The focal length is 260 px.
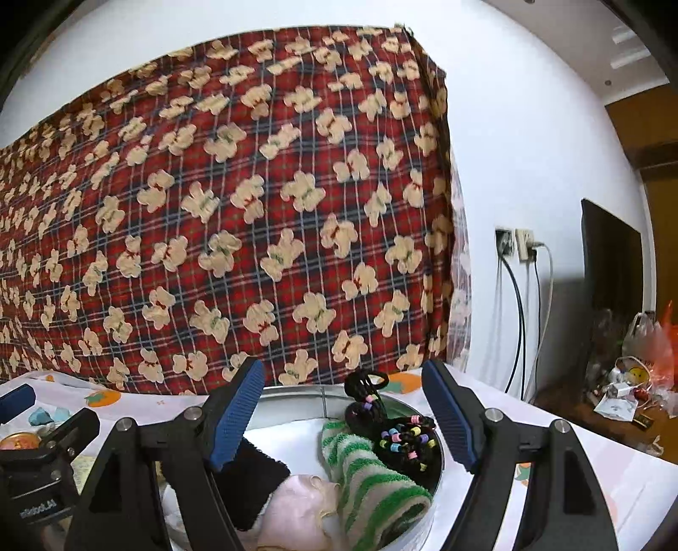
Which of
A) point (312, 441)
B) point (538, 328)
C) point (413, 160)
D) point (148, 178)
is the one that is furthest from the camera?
point (538, 328)

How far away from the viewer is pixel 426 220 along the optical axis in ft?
1.62

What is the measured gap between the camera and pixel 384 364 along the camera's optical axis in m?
0.50

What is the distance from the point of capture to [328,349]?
47.1 cm

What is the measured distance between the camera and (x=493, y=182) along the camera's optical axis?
559mm

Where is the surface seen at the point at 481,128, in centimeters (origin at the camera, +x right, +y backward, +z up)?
(38.9, -54.5, 45.6)

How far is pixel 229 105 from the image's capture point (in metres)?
0.36

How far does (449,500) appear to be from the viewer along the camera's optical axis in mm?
165

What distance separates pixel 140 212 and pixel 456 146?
0.70m

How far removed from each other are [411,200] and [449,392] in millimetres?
462

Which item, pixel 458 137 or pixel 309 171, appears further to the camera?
pixel 458 137

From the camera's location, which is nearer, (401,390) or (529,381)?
(401,390)

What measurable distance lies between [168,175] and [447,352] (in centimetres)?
64.8

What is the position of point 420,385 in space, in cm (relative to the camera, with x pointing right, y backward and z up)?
(14.1, -43.6, -17.0)

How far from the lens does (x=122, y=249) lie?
340mm

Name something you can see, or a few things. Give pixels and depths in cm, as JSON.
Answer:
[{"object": "tin", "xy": [305, 391], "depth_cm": 32.7}, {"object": "pale pink frilled cloth", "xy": [301, 509], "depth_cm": 14.7}, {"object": "black terry cloth", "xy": [254, 487], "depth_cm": 15.6}, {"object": "fluffy green-and-white striped sock", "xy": [373, 479], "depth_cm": 13.8}]

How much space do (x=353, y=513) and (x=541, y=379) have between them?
818mm

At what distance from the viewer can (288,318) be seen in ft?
1.45
